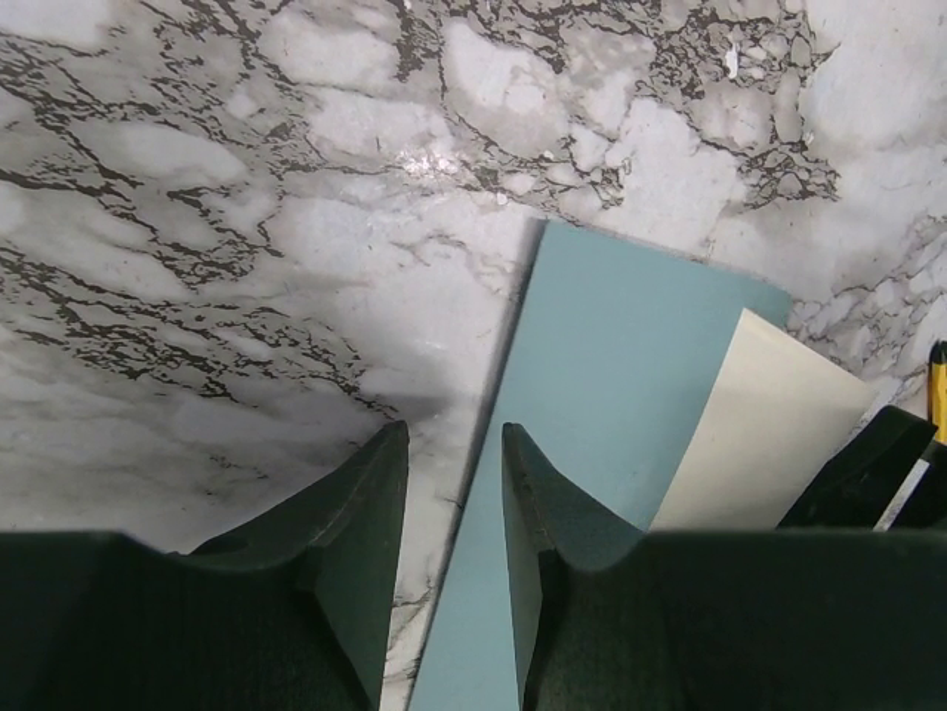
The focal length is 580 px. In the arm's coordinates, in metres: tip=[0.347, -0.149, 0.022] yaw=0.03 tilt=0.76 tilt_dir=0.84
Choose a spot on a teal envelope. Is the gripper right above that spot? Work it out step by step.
Teal envelope: at (626, 326)
Going straight down, the gripper lands at: (432, 420)
Offset right in the image ≈ 0.067 m
Offset up in the image ≈ 0.017 m
Image right, in the arm's axes = (cos(yaw), sin(yaw)) = (cos(0.03), sin(0.03)) = (1.000, 0.030)
Image up, in the arm's axes = (-sin(yaw), cos(yaw)) = (-0.030, 1.000)
Move = offset right · image right + offset up · image up = 0.067 · (1.000, 0.030) + 0.017 · (-0.030, 1.000) = (0.066, 0.019) m
Target = tip + move = (0.347, -0.149) + (0.066, 0.019) = (0.413, -0.130) m
Distance to move = √(0.066² + 0.019²) = 0.069 m
Lined up (within 0.02 m)? 0.069 ≥ 0.02, so no
